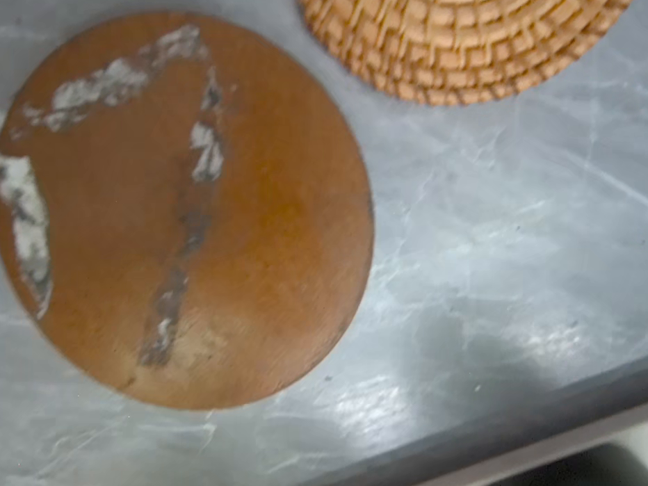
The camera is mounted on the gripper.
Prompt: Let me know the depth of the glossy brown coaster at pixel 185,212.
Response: 5.3 inches

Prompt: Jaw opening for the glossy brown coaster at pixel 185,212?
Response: 4.2 inches

